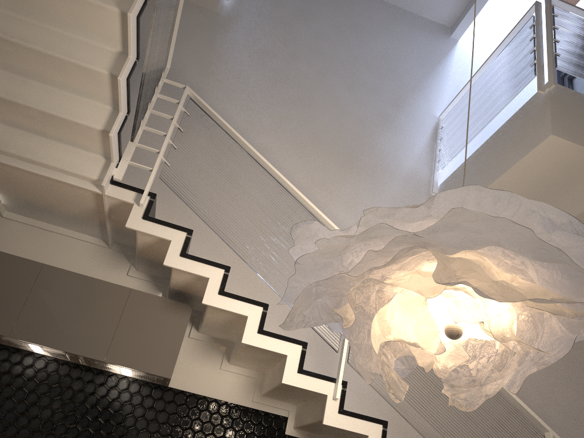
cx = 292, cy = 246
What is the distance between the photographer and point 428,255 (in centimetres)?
144

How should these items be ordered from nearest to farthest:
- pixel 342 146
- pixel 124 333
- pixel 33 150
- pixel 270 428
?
pixel 33 150 → pixel 124 333 → pixel 270 428 → pixel 342 146

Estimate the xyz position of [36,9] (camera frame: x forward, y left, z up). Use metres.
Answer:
(2.70, 1.37, 1.27)

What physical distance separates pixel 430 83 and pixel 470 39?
1.07m

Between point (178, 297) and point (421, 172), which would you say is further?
point (421, 172)

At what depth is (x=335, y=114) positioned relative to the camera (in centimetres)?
515

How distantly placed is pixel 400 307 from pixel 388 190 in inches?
141

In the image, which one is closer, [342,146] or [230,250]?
[230,250]

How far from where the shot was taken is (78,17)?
2.69 metres

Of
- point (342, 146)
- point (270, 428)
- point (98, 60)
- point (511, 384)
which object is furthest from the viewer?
point (342, 146)

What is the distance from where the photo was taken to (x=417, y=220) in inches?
50.0

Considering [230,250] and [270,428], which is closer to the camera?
[270,428]

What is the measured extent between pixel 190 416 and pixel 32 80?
2416mm

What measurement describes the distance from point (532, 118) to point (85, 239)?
3.54 metres

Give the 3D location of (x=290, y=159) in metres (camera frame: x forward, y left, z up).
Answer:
(4.77, 0.02, 0.82)

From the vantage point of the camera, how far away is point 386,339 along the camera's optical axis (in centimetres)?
154

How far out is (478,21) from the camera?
6418 millimetres

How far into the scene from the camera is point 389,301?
1.68m

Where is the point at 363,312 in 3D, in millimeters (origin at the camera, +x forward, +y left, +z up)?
(1666, -236, -216)

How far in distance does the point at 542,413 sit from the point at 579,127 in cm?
245

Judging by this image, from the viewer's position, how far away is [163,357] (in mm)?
3402

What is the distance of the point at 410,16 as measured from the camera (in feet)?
20.0

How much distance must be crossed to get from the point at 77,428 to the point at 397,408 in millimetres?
2123
